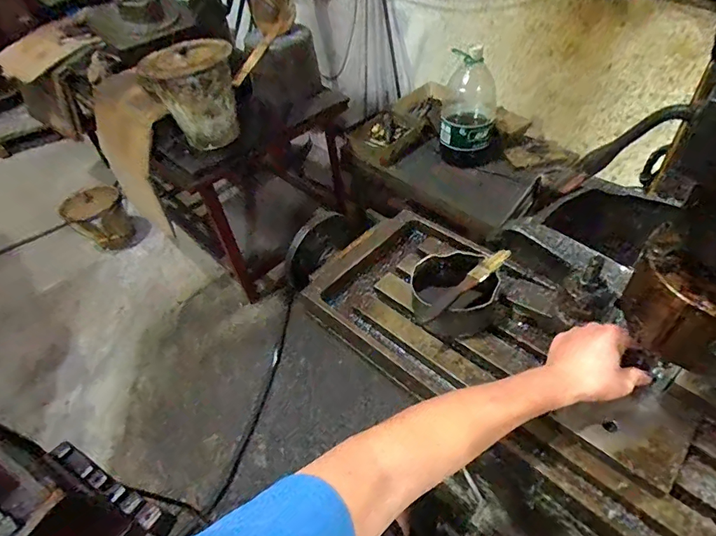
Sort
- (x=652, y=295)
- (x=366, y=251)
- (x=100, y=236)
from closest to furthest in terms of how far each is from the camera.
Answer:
(x=652, y=295), (x=366, y=251), (x=100, y=236)

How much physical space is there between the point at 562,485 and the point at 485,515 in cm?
17.3

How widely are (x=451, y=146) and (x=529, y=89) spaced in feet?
1.362

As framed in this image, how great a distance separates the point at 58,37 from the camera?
1.707 m

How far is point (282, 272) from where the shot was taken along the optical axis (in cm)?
174.5

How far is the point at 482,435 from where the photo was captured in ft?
1.227

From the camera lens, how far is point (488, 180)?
1.590m

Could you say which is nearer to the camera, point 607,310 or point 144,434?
point 607,310

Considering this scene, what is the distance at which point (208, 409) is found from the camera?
1.515m

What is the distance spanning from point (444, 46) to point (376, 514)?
1.929 meters

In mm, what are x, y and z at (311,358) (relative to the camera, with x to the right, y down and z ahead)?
(-163, 321, 1563)

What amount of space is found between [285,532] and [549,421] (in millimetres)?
324

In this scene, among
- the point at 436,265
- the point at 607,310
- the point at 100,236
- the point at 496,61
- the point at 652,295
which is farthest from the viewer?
the point at 100,236

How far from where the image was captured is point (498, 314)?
1.866ft

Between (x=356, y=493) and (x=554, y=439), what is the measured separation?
10.34 inches

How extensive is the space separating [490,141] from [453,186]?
19.6 cm

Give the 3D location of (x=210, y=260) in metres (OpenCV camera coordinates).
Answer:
(-0.690, -0.034, 2.066)

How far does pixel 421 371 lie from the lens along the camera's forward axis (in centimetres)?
55.2

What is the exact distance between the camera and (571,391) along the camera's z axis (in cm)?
41.4

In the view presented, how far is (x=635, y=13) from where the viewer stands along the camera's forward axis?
1.306 meters

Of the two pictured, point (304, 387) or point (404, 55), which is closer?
point (304, 387)

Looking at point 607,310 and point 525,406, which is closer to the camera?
point 525,406

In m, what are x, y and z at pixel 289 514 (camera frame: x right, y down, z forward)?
(-0.041, 0.148, 0.264)
